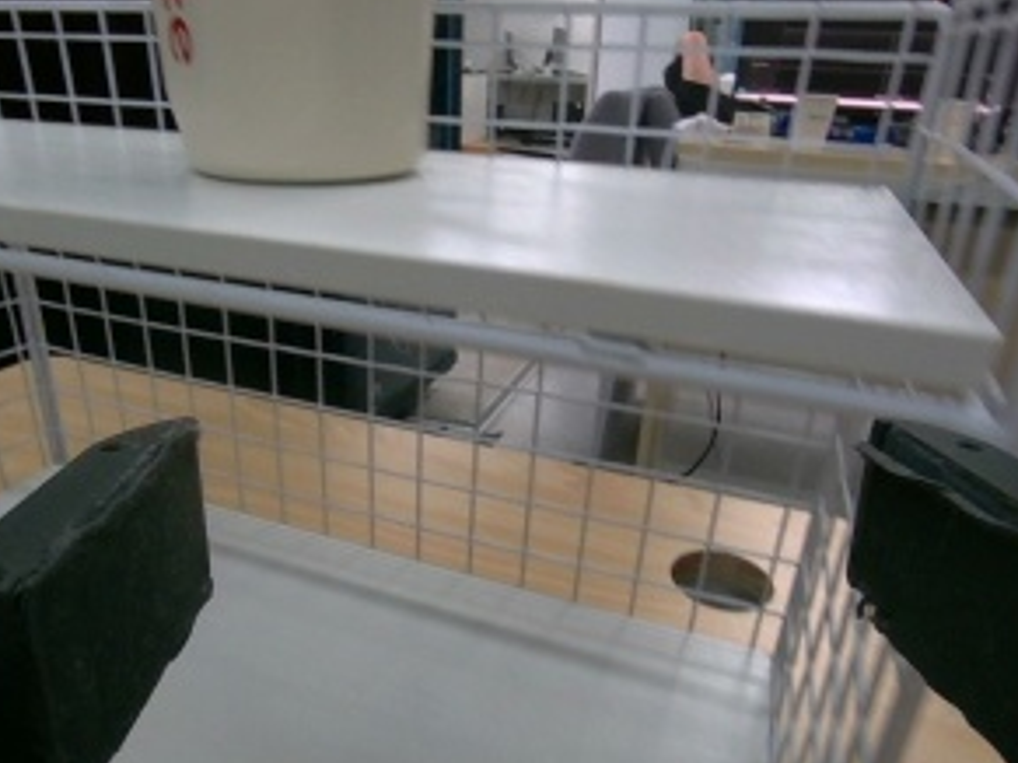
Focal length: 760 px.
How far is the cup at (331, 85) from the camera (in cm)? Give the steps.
Real size ≈ 6.9 cm
Edges: (166, 85), (428, 85)
Size in the image = 428 - 166 = 262 px
Distance from the camera = focal length · real size / size in the image = 760 · 6.9 / 262 = 20.0 cm
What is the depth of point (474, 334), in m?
0.136
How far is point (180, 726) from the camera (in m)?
0.265
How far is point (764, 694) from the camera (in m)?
0.286
